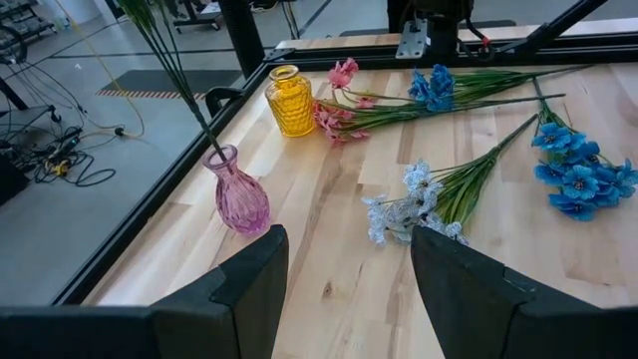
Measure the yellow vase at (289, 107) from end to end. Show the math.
True size: about 10.9 cm
Edge pixels: (285, 65), (293, 135)
Apparent size = sqrt((293 - 285)^2 + (135 - 65)^2) = 70 px
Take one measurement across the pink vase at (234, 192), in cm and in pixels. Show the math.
True size: about 5.0 cm
Edge pixels: (217, 201), (257, 181)
Apparent size = sqrt((257 - 217)^2 + (201 - 181)^2) = 45 px
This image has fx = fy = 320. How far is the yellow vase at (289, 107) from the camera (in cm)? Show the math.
Depth = focal length * true size / apparent size = 320 * 10.9 / 70 = 49.8 cm
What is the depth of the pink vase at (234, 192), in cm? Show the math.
Depth = focal length * true size / apparent size = 320 * 5.0 / 45 = 35.6 cm
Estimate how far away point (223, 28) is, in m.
3.99
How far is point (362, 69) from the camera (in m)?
0.66
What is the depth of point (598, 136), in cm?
41.3
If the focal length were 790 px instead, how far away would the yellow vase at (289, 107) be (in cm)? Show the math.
Depth = focal length * true size / apparent size = 790 * 10.9 / 70 = 123.0 cm
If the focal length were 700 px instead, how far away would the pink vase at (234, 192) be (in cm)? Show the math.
Depth = focal length * true size / apparent size = 700 * 5.0 / 45 = 77.8 cm
